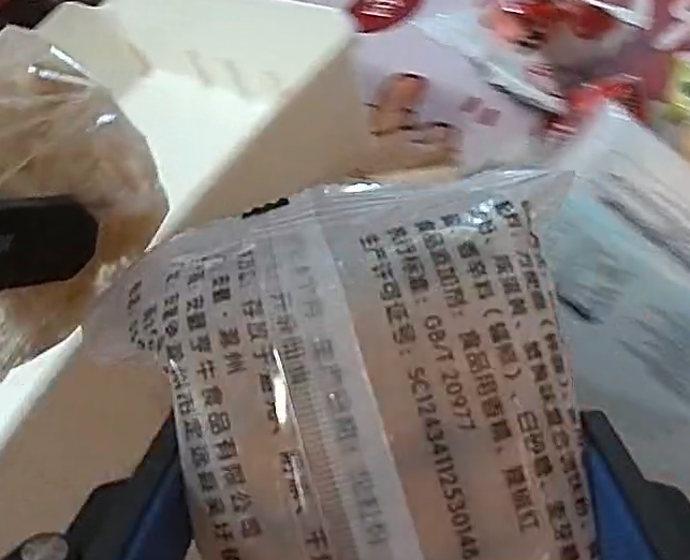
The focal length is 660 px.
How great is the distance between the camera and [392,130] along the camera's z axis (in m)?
0.37

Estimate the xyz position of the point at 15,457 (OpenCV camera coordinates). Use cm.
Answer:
(-12.5, 6.8, 21.9)

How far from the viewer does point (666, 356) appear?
216 millimetres

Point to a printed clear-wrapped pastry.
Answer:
(375,433)

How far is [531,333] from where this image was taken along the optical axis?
0.342 ft

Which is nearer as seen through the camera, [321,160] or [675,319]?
[675,319]

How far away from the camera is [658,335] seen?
220 mm

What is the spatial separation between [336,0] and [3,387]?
35.1 centimetres

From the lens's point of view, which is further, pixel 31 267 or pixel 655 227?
pixel 655 227

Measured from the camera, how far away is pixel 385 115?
1.230ft

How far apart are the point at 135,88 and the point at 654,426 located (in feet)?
1.36

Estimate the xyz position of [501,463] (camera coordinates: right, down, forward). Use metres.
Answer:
(0.024, 0.029, 0.096)

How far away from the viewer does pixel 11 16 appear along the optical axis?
122.6 cm

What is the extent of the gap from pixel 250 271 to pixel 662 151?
0.22m

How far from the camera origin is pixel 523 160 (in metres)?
0.33

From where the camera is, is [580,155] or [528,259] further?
[580,155]

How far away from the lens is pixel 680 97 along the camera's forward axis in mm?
297

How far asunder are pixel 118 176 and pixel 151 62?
35.4cm
